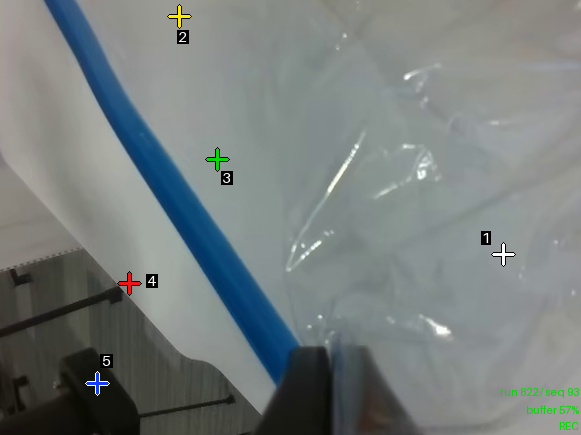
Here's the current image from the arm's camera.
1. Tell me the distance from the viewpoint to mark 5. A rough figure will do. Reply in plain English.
The camera sees mark 5 at a depth of 52 centimetres.
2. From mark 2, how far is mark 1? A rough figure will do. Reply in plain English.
A string stretched from mark 2 to mark 1 would measure 23 centimetres.
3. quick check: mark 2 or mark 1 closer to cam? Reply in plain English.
Between mark 2 and mark 1, the one more in the foreground is mark 1.
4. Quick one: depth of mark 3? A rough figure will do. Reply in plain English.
The camera sees mark 3 at a depth of 38 centimetres.
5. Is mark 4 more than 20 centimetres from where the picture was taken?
yep
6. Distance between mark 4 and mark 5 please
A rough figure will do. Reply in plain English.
The 3D distance between mark 4 and mark 5 comes to 8 centimetres.
